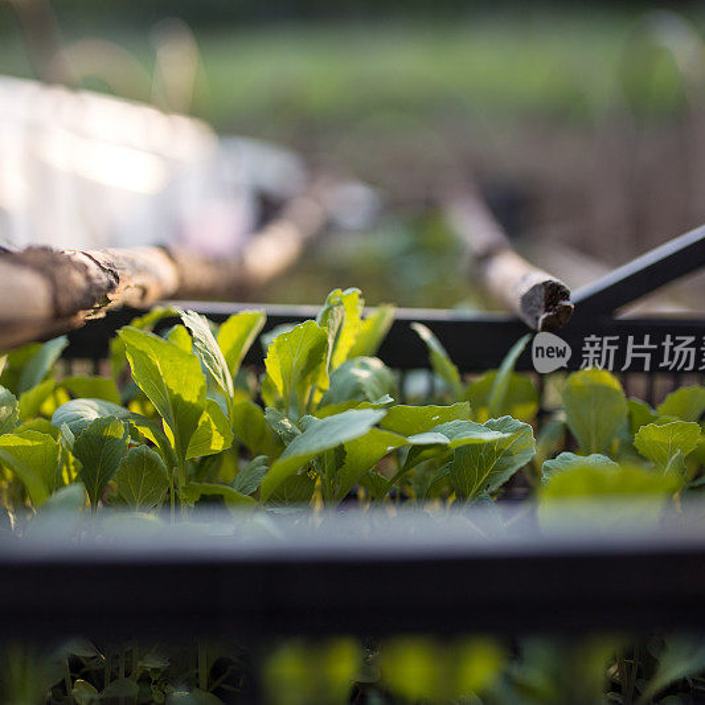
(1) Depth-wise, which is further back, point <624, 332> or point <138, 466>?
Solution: Probably point <624, 332>.
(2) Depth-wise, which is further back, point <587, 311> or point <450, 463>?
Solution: Probably point <587, 311>.
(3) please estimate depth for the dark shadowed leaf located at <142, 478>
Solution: 51.3 cm from the camera.
